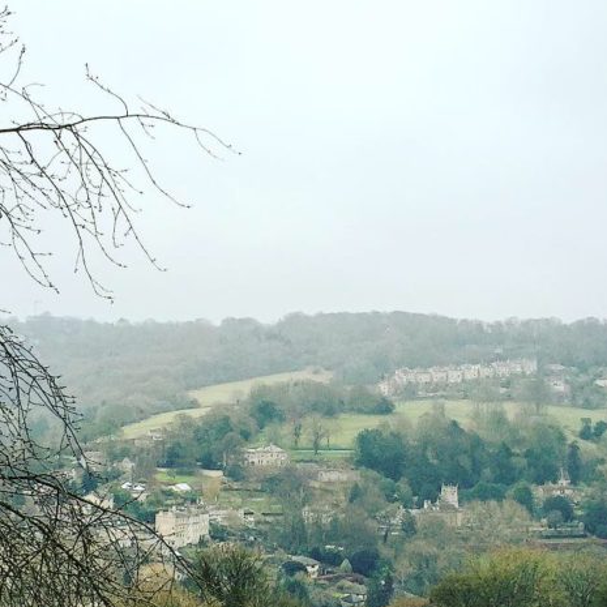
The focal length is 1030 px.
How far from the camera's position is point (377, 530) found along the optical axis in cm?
5522

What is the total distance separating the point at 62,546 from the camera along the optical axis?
6.89 m

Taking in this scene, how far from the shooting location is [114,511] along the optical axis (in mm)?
7092

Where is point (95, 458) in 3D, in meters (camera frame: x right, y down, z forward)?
(-1.64, 1.24, 8.08)

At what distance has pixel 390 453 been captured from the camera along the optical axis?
6794cm

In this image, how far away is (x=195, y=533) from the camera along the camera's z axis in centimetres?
1891

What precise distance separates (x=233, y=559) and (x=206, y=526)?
3.67 feet

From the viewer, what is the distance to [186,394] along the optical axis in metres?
58.8

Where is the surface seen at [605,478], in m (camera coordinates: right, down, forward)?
(18.01, 10.51, 61.30)

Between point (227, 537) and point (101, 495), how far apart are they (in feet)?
95.0

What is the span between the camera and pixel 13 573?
674 centimetres

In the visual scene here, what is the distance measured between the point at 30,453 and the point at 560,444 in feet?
219

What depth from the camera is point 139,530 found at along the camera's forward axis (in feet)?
23.5

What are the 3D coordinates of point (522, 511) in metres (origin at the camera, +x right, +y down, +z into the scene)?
(12.97, 12.33, 60.48)

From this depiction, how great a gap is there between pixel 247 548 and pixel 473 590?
9.97 m

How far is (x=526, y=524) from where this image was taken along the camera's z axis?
58.0m
